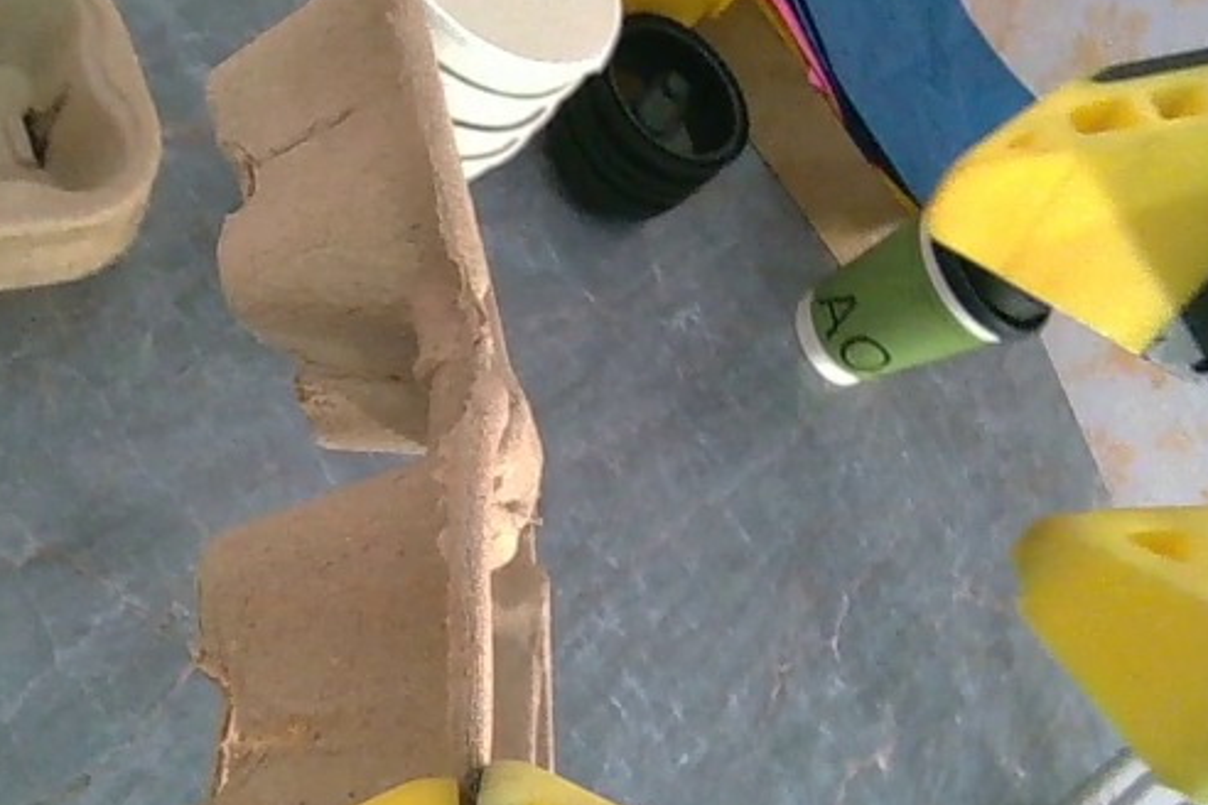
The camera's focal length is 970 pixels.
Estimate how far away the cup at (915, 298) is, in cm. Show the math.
Actual size: about 7.2 cm
Endpoints: (896, 231), (933, 360)
Size in pixels = sqrt((933 - 896)^2 + (360 - 231)^2) = 134 px
Depth = focal length * actual size / size in pixels = 970 * 7.2 / 134 = 52.1 cm
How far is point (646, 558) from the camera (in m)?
0.464
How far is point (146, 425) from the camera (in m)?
0.364
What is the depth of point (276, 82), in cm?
15.8
